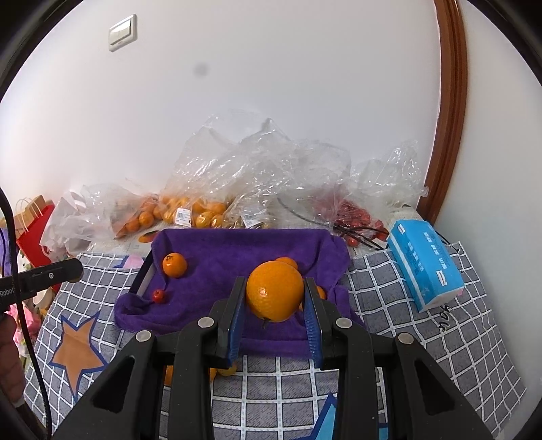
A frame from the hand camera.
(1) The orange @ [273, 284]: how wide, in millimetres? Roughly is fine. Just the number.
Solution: 30
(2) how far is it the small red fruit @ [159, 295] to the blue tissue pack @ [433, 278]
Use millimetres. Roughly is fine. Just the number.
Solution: 413
